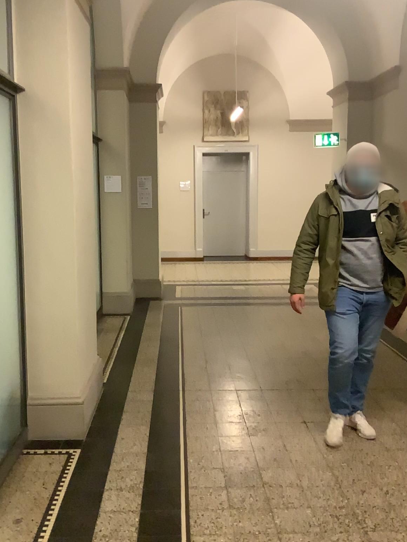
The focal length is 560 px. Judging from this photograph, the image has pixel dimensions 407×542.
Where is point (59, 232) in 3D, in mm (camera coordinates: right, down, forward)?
(-917, -241, 3532)

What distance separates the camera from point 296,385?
4517mm

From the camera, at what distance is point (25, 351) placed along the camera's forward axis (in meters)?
3.55

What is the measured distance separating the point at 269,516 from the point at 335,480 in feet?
1.71

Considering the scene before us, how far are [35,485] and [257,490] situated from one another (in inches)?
45.7

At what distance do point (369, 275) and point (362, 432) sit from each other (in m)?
1.03

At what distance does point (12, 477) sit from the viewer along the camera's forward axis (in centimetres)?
306

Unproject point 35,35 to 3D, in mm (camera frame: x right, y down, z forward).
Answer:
(-1012, -1419, 3279)

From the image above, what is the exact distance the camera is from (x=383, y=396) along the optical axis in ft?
14.3

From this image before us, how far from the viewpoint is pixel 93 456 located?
3349 mm

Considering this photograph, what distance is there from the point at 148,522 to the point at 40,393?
124 centimetres

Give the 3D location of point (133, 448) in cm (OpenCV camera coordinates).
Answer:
(-43, 107, 344)

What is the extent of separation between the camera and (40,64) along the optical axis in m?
3.32

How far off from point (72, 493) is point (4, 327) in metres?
1.02

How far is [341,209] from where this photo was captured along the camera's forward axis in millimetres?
3423

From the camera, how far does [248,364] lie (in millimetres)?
5005

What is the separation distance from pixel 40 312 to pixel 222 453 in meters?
1.41

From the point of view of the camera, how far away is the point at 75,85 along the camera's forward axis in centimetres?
353
